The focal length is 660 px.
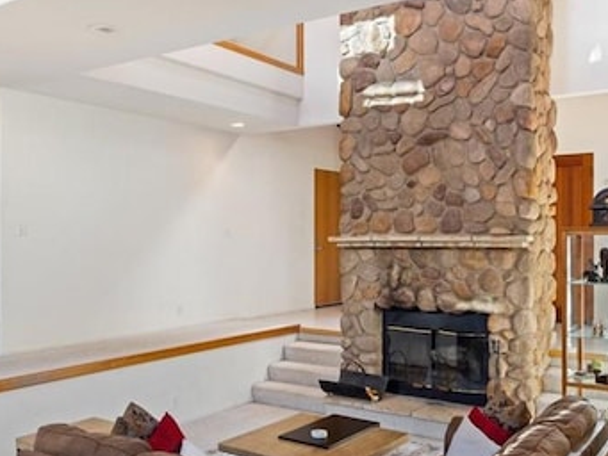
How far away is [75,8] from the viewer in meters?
3.24

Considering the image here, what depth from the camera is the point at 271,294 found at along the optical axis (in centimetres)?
765

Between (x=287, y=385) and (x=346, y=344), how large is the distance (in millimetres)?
696

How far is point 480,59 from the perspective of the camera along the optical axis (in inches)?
198

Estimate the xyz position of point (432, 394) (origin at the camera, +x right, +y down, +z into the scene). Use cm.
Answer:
(101, 131, 509)

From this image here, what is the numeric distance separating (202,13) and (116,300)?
3.33 meters

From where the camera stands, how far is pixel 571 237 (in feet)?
12.9

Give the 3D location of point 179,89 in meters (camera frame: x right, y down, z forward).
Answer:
(-1.03, -1.14, 5.49)

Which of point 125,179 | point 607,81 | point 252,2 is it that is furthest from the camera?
point 125,179

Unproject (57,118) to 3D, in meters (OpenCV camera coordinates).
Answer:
(-2.03, -0.90, 5.46)

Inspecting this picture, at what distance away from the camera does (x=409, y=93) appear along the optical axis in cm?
540

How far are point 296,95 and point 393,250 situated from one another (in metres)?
2.14

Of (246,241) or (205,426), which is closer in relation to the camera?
(205,426)

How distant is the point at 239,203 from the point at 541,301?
347 cm

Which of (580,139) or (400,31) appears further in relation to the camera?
(580,139)

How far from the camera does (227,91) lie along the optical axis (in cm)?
594

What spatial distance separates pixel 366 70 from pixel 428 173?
1.10 metres

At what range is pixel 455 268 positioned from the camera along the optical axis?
16.8 feet

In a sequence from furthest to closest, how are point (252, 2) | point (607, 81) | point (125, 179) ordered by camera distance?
1. point (125, 179)
2. point (607, 81)
3. point (252, 2)

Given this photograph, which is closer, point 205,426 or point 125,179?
point 205,426

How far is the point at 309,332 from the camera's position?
637cm

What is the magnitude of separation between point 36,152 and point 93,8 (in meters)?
2.40

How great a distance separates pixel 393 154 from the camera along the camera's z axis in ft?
17.9
